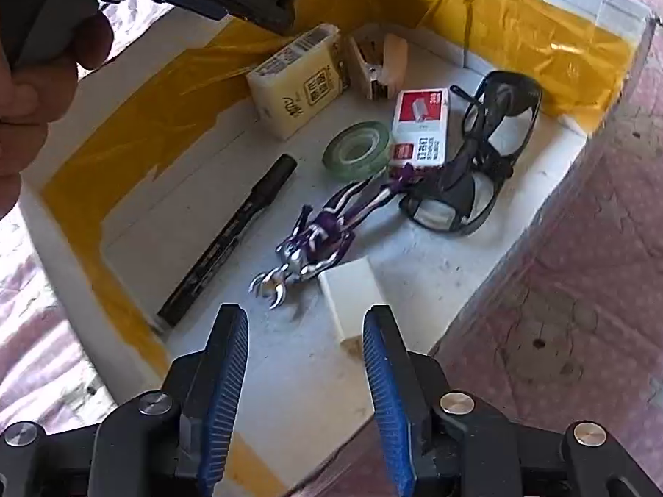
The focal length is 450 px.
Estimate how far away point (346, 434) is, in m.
0.21
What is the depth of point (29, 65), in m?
0.13
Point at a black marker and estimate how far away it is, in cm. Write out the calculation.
Position in the image: (227, 240)
Opposite edges: (163, 323), (291, 156)
Apparent size = sqrt((291 - 163)**2 + (323 - 156)**2) = 210 px
Physical size ~ 13.4 cm
Distance = focal length * physical size / apparent size = 450 * 13.4 / 210 = 28.7 cm
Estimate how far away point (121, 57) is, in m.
0.23
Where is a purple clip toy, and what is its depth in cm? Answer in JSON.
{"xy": [326, 236], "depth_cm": 25.8}
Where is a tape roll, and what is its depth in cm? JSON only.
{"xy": [357, 149], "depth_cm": 29.1}
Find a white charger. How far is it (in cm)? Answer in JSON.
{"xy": [352, 295], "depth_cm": 23.3}
